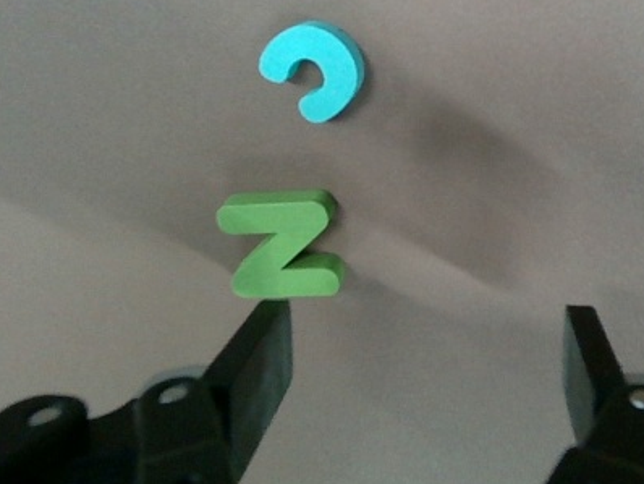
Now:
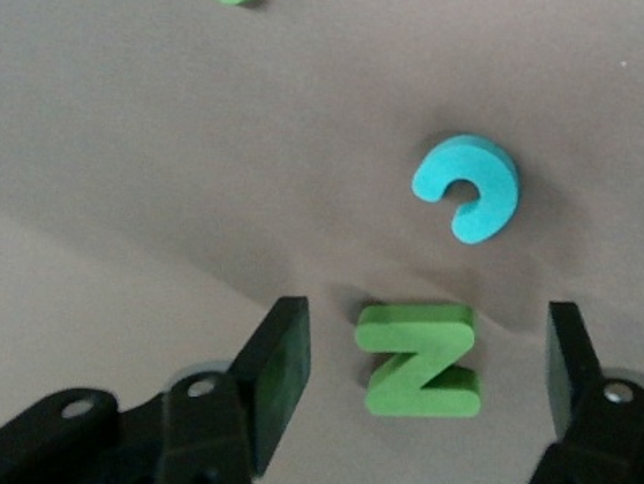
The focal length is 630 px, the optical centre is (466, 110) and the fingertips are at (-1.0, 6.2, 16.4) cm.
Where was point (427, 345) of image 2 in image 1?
[285, 225]
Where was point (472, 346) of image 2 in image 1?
[327, 225]
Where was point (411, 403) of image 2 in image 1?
[275, 284]
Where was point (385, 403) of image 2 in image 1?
[251, 285]
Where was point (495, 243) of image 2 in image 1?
[347, 127]
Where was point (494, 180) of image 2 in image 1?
[336, 61]
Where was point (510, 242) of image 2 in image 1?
[358, 124]
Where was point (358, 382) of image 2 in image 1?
[226, 268]
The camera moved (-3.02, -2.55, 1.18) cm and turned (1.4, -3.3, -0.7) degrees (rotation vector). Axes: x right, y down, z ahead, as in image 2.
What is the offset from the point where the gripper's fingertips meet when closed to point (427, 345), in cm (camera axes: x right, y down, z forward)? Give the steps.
In image 1: (285, 225)
Lens distortion: small
Without the rotation = (285, 225) rotated by (-1.4, 3.3, 0.7) degrees = (321, 237)
Parallax in y = 237 - 345 = -108 px
Pixels from centre = 237 - 110 = 127 px
Depth = (focal length * move down - pixels from centre * move ahead) / parallax = (630 * (-2.55) - 127 * 1.18) / (-108) = (-1606.5 - 149.86) / (-108) = -1756.36 / (-108) = 16.3 cm
Right of the camera = (x - centre x) * depth / focal length = (427 - 466) * 16.3 / 630 = -1.0 cm
Down from the camera = (y - centre y) * depth / focal length = (345 - 110) * 16.3 / 630 = 6.1 cm
Offset = (right, down, depth) - fingertips = (-1.0, 6.1, 16.3) - (-1.0, 6.2, 16.4) = (0.0, -0.1, -0.1) cm
Would closing now pinch that exact spot? yes
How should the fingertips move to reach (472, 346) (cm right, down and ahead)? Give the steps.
In image 1: (327, 225)
Lens distortion: small
Without the rotation = (327, 225) rotated by (-1.4, 3.3, 0.7) degrees = (363, 238)
Parallax in x = 363 - 472 = -109 px
Pixels from centre = 363 - 466 = -103 px
Depth = (focal length * move right - pixels from centre * move ahead) / parallax = (630 * (-3.02) - (-103) * 1.18) / (-109) = (-1902.6 - (-121.54)) / (-109) = -1781.06 / (-109) = 16.3 cm
Right of the camera = (x - centre x) * depth / focal length = (472 - 466) * 16.3 / 630 = 0.2 cm
Down from the camera = (y - centre y) * depth / focal length = (346 - 110) * 16.3 / 630 = 6.1 cm
Offset = (right, down, depth) - fingertips = (0.2, 6.1, 16.3) - (-1.0, 6.2, 16.4) = (1.2, -0.1, -0.1) cm
Would closing now pinch that exact spot? yes
